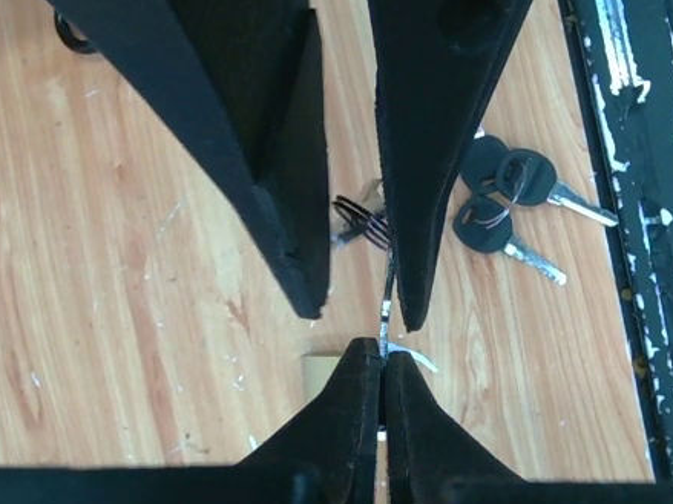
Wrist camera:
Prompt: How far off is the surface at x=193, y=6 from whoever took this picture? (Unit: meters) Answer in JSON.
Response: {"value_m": 0.083}

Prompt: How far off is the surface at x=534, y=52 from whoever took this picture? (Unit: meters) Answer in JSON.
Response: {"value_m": 0.326}

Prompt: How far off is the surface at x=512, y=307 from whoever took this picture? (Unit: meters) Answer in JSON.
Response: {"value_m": 0.333}

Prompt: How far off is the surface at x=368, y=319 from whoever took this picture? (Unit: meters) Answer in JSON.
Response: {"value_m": 0.358}

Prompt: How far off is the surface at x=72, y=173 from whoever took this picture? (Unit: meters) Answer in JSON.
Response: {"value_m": 0.415}

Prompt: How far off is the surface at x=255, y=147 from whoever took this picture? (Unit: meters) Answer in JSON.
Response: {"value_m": 0.105}

